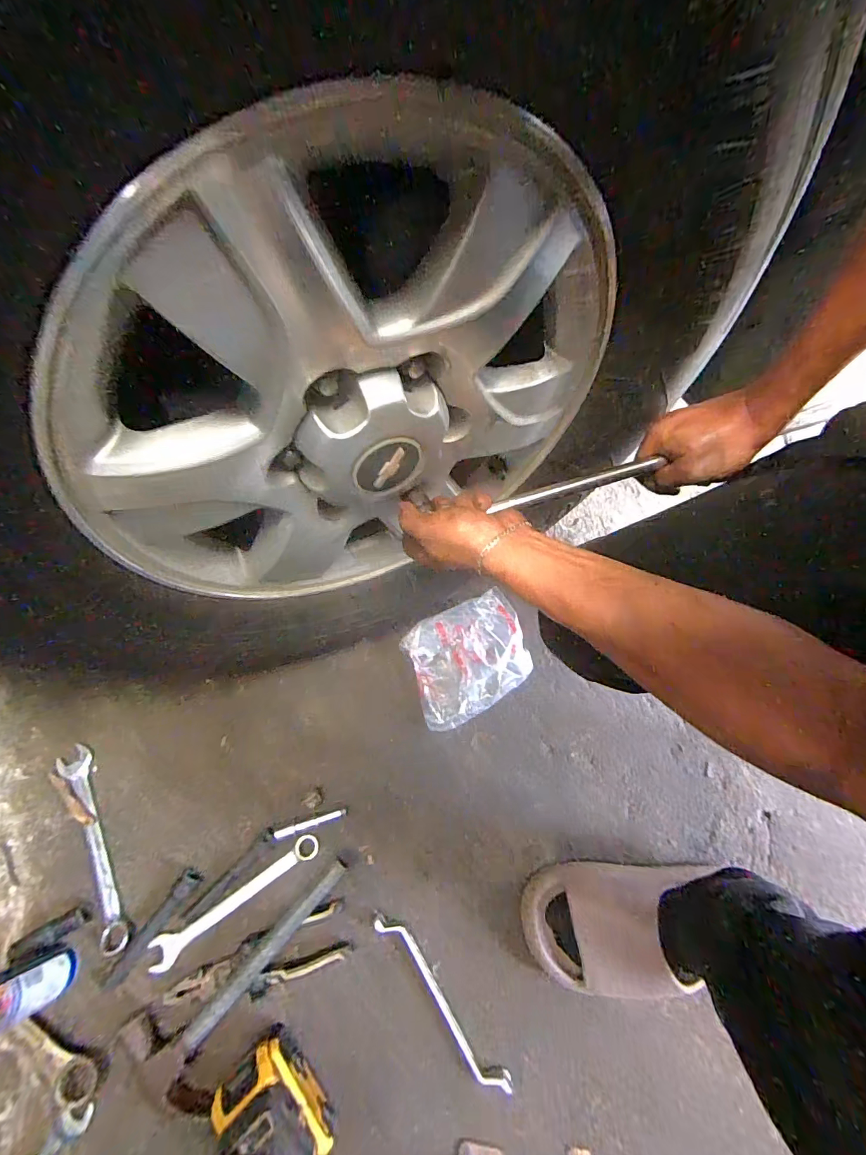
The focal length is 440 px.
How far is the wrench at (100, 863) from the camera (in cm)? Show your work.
Edges: (75, 745), (119, 953)
Real size parallel to the image plane ≈ 27.0 cm
Size in pixels = √((119 - 75)² + (953 - 745)²) = 213 px
Depth = focal length × real size / size in pixels = 440 × 27.0 / 213 = 55.8 cm
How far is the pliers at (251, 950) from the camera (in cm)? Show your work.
Edges: (173, 987), (341, 909)
Real size parallel to the image plane ≈ 21.1 cm
Size in pixels = √((341 - 173)² + (987 - 909)²) = 185 px
Depth = focal length × real size / size in pixels = 440 × 21.1 / 185 = 50.2 cm
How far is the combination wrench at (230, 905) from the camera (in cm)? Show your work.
Edges: (148, 968), (317, 837)
Real size parallel to the image plane ≈ 26.1 cm
Size in pixels = √((317 - 148)² + (968 - 837)²) = 214 px
Depth = focal length × real size / size in pixels = 440 × 26.1 / 214 = 53.7 cm
